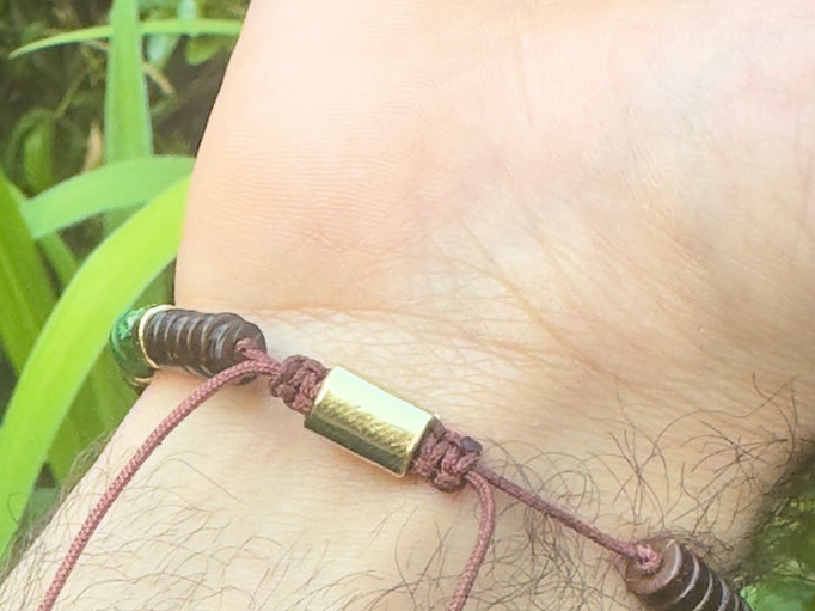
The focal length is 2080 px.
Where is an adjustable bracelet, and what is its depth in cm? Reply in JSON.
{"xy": [404, 456], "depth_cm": 20.0}
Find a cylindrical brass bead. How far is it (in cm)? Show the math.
Position in the image: (368, 421)
Endpoints: (318, 392), (418, 448)
Span in the image = sqrt((418 - 318)^2 + (448 - 392)^2) = 115 px
Actual span ≈ 1.1 cm
Depth = focal length * actual span / span in the image = 2080 * 1.1 / 115 = 19.9 cm
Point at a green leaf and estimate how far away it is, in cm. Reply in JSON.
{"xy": [69, 360], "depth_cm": 26.3}
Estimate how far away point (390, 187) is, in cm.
21.4
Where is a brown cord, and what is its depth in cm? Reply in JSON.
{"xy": [436, 470], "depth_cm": 20.0}
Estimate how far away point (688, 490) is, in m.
0.209
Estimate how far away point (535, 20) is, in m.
0.216
